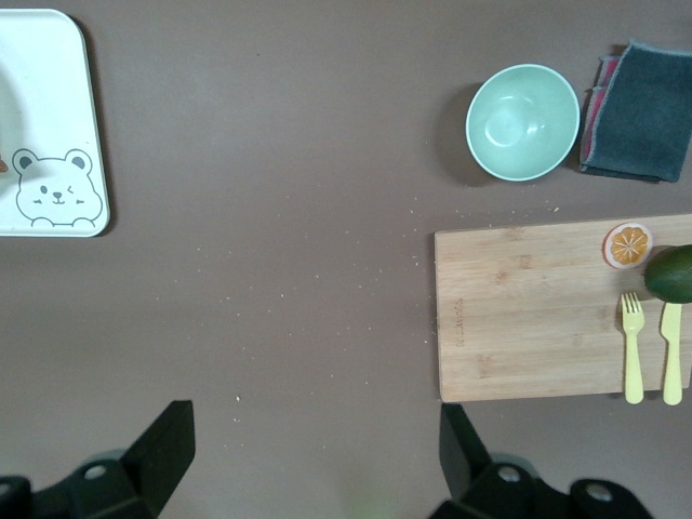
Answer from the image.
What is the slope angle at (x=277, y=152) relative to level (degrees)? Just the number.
0
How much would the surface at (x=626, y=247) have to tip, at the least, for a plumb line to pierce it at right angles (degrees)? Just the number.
1
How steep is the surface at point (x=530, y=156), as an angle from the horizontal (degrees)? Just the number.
47
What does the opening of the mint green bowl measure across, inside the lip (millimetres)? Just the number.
108
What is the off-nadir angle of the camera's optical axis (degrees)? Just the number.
14
